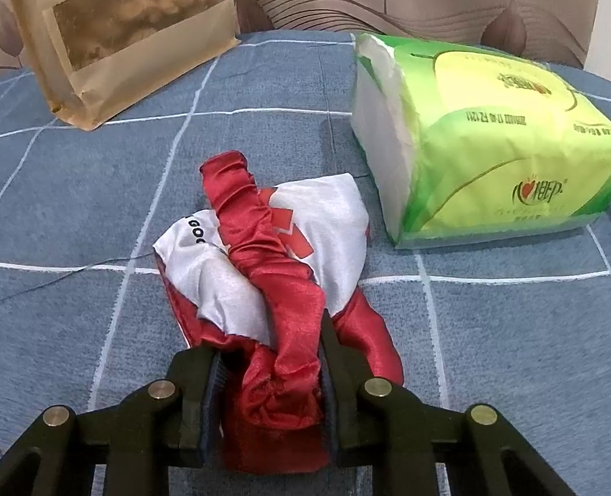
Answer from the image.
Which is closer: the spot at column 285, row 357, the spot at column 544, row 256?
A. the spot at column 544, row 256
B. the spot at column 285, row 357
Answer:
B
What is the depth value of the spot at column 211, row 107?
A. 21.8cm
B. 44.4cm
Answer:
A
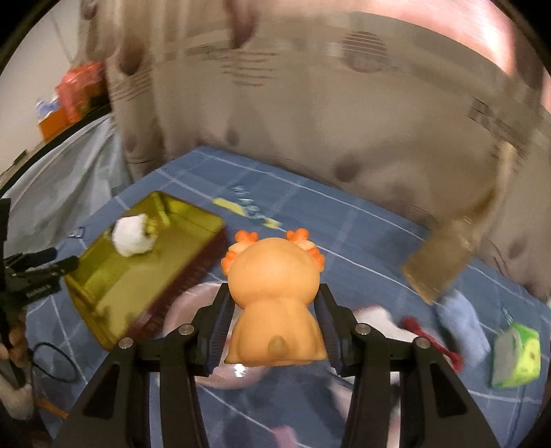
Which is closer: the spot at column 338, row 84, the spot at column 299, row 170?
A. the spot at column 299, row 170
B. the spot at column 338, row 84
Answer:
B
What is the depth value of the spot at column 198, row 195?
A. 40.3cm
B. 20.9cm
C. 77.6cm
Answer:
A
